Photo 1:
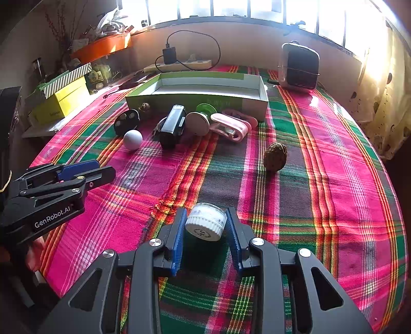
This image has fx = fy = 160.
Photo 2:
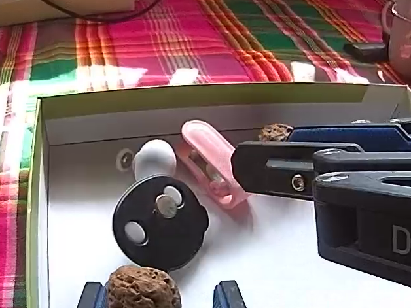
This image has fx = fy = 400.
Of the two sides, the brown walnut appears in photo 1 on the right.
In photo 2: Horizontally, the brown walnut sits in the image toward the left.
